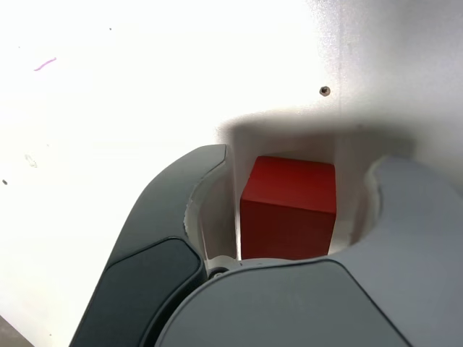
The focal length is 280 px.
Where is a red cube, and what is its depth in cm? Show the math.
Location: (288, 198)
Edges: (240, 207), (335, 209)
Apparent size = sqrt((335 - 240)^2 + (209 - 207)^2) = 95 px
Real size ≈ 4.1 cm
Distance = focal length * real size / apparent size = 280 * 4.1 / 95 = 12.1 cm
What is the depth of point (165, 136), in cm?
16.7
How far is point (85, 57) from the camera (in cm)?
15.4
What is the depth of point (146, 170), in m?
0.186
